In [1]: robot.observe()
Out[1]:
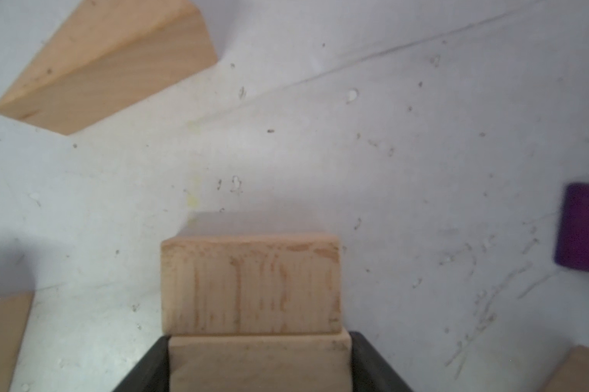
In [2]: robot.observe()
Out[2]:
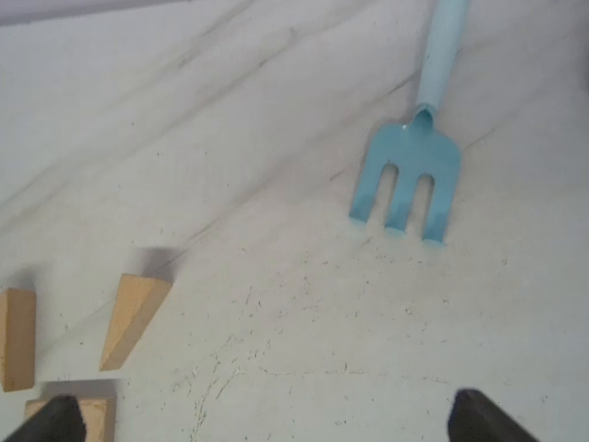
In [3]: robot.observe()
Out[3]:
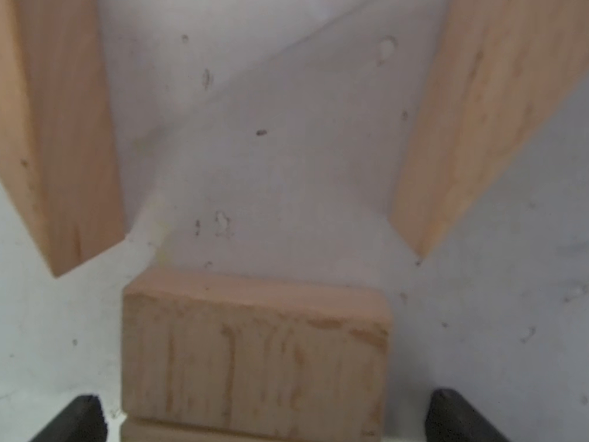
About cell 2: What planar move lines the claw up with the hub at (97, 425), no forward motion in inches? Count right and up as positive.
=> (-4.3, -6.1)
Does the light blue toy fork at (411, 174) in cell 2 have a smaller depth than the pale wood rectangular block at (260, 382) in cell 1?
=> no
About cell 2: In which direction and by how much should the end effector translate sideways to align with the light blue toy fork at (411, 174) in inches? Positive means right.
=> +4.3
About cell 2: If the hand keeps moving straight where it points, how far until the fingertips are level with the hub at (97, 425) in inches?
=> 4.1
